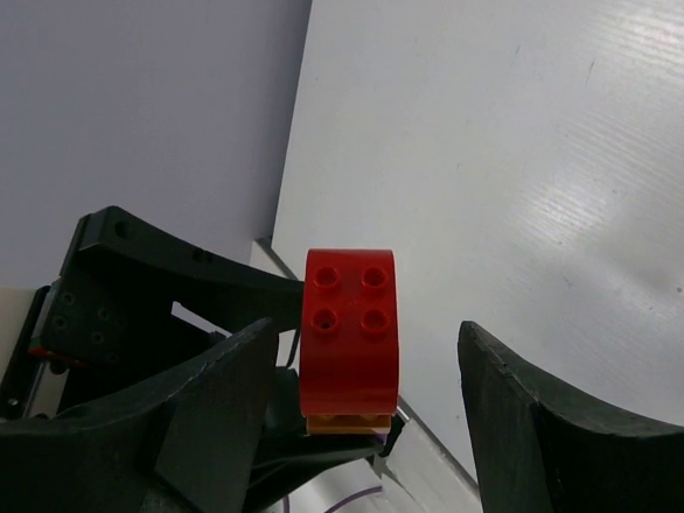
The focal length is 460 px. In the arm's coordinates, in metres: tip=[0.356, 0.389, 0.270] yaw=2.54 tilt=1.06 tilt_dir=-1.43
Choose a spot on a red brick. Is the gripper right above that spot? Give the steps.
Red brick: at (348, 327)
Going straight down, the gripper lands at: (662, 257)
Offset right in the image ~ -0.014 m
Offset up in the image ~ -0.002 m
Image right, in the arm's axes = (cos(yaw), sin(yaw)) = (cos(2.54), sin(2.54)) = (-0.824, 0.566)
Image up, in the arm's axes = (-sin(yaw), cos(yaw)) = (-0.566, -0.824)
Move = offset right * image right + offset up * image up = -0.014 * (-0.824, 0.566) + (-0.002) * (-0.566, -0.824) = (0.013, -0.006) m
Target = tip + move = (0.356, 0.389) + (0.013, -0.006) = (0.369, 0.383) m
Length of the move = sqrt(0.013**2 + (-0.006)**2) = 0.014 m
Lined up (within 0.02 m)? 0.014 < 0.02, so yes
